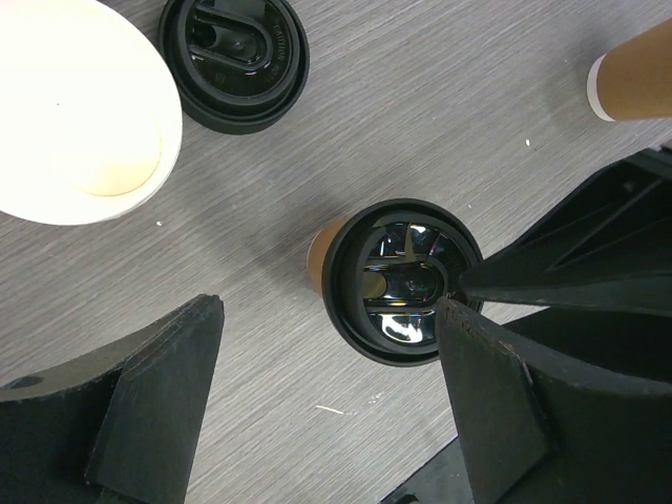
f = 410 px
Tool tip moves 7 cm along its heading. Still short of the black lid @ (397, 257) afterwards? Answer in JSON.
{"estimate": false}

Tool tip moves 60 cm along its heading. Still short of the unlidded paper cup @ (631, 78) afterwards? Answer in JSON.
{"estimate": false}

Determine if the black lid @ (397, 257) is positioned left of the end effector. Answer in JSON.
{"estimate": false}

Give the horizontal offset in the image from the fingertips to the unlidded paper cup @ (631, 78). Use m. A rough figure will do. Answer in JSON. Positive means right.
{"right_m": 0.24}

